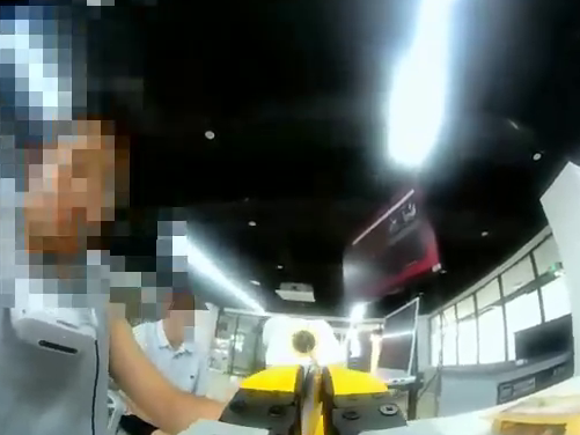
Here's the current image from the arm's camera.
<question>So how far away from us is the surface at (368,145) in this picture?</question>
<answer>roughly 2.24 metres</answer>
<question>So how far away from us is the surface at (359,135) in this picture?</question>
<answer>roughly 2.18 metres</answer>
<question>So how far away from us is the surface at (367,270) in this picture?</question>
<answer>roughly 1.06 metres</answer>
<question>So how far away from us is the surface at (399,227) in this picture?</question>
<answer>roughly 0.87 metres</answer>
<question>So how far away from us is the surface at (335,45) in this picture?</question>
<answer>roughly 1.54 metres</answer>
